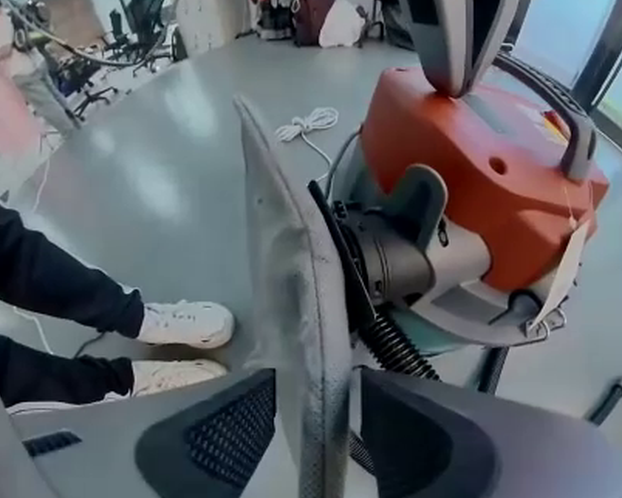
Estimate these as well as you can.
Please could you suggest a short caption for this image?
Orange machine beside a gripper indoors

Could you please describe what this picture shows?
A wrist or gripper camera looks past a grey padded piece at an orange and grey machine with a black ribbed hose on a smooth grey floor, while a person in dark trousers and pale shoes stands to the left.

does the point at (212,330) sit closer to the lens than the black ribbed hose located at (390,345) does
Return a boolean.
false

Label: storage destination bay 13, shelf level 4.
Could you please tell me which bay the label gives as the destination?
The label gives bay 13 as the destination.

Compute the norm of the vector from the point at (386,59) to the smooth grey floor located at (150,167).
around 151.0 centimeters

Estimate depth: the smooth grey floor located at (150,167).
around 79.3 centimeters

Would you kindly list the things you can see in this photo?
There is an orange and grey machine, a ribbed hose, a coiled white cord, a grey padded piece, a person's legs and shoes, and some office chairs.

